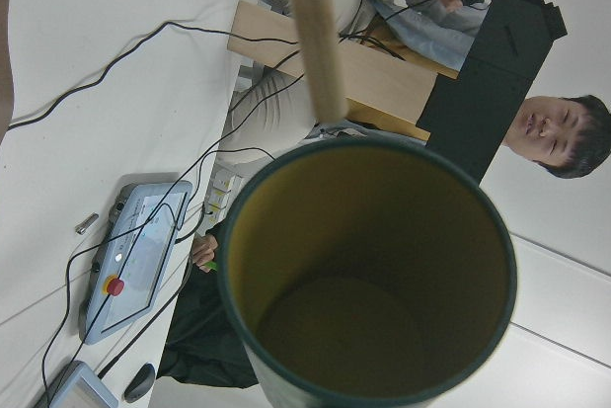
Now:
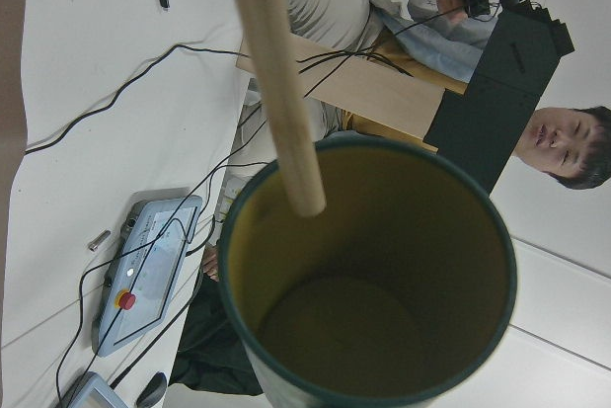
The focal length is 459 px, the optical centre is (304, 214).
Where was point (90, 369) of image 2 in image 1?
[77, 358]
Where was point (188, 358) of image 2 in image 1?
[176, 350]
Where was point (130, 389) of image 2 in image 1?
[118, 380]
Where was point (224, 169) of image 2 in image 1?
[214, 154]
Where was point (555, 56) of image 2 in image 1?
[548, 40]
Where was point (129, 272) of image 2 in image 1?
[118, 257]
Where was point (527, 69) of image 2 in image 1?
[521, 53]
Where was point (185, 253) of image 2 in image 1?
[174, 240]
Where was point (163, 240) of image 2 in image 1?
[152, 225]
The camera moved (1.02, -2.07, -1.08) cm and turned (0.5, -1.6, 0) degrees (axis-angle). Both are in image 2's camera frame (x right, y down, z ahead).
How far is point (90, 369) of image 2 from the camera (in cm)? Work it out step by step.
Match in image 1: (77, 358)
Lens distortion: small
With the camera's turn undone = (77, 358) rotated by (-0.5, 1.6, 0) degrees = (92, 360)
Shift in y = 360 - 369 = -9 px, too small to triangulate
Depth: about 84.5 cm
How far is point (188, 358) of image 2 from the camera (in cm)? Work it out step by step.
Match in image 1: (176, 350)
Lens distortion: small
With the camera's turn undone = (176, 350) rotated by (-0.5, 1.6, 0) degrees = (189, 353)
Shift in y = 353 - 358 = -5 px, too small to triangulate
Depth: about 165.4 cm
